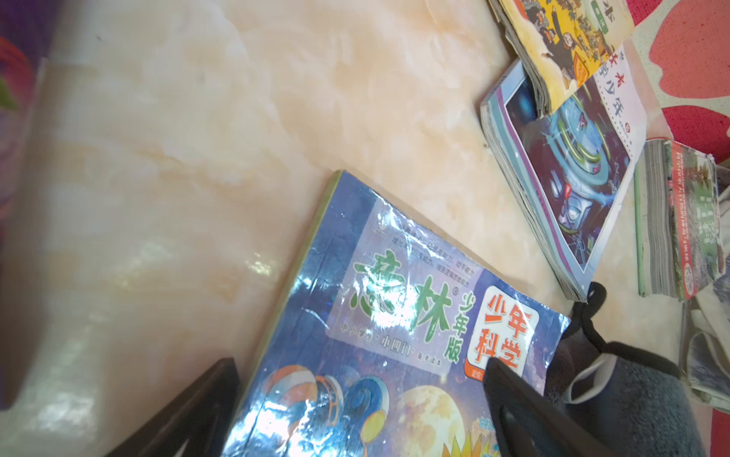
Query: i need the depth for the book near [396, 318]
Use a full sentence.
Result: The book near [396, 318] lies at roughly 0.127 meters from the camera.
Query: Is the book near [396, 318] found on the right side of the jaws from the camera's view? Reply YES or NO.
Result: YES
